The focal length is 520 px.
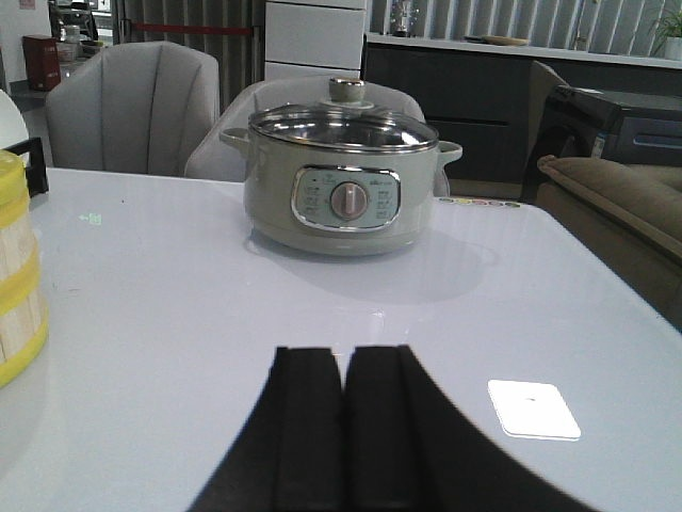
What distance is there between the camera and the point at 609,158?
5.734ft

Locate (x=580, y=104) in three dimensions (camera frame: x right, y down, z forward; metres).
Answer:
(0.906, -0.521, 1.976)

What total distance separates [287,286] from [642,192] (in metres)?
1.10

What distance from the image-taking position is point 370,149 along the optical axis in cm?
56.4

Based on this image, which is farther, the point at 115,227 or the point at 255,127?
the point at 115,227

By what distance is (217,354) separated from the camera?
441 mm

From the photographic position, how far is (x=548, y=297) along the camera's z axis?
23.24 inches

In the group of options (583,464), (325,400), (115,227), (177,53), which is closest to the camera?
(325,400)

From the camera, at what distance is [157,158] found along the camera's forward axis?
1504mm

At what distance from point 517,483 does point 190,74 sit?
4.969 ft

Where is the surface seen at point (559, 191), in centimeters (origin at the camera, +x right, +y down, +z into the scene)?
(67.3, -15.8, 159.7)

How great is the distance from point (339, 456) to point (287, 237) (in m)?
0.53

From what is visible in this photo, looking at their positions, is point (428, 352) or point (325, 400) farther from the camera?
point (428, 352)

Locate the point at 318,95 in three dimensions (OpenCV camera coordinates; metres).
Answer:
(-0.039, -0.294, 1.044)

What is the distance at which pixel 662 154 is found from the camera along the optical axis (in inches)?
68.03

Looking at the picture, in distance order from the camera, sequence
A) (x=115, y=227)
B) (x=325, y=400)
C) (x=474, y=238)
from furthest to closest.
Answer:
(x=474, y=238), (x=115, y=227), (x=325, y=400)

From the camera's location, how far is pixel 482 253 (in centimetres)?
69.3

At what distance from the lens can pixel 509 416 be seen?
391 mm

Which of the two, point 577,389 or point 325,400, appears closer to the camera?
point 325,400

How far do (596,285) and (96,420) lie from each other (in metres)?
0.55

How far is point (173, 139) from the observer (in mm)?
1466

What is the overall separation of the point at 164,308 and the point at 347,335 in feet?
0.58

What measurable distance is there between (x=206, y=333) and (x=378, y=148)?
263 mm
